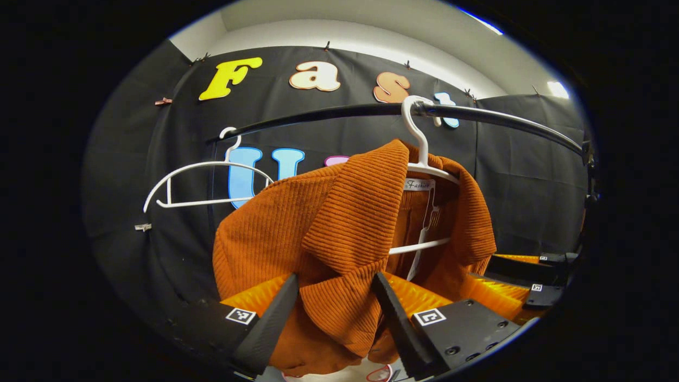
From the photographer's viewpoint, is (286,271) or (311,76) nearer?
(286,271)

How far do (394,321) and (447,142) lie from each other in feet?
3.020

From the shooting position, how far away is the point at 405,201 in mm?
183

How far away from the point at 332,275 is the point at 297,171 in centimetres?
55.6

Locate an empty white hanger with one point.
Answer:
(200, 165)

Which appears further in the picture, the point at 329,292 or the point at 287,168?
the point at 287,168

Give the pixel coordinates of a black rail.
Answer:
(501, 119)

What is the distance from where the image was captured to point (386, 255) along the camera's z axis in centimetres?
13.6

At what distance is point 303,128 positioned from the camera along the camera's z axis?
63.8 cm

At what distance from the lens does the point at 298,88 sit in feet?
2.048

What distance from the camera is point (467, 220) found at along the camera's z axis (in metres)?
0.148

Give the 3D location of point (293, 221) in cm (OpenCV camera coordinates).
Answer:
(-3.5, 2.6, 12.8)

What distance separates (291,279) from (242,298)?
0.046 metres

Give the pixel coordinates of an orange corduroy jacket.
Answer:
(295,219)

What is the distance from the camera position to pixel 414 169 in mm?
160

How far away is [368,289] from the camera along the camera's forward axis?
13.0cm

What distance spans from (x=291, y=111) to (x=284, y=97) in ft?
0.300

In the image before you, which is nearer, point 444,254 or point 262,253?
point 262,253

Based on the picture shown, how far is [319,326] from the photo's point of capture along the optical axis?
0.111 m

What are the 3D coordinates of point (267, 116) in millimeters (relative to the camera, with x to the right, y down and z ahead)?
(-293, -348, 605)
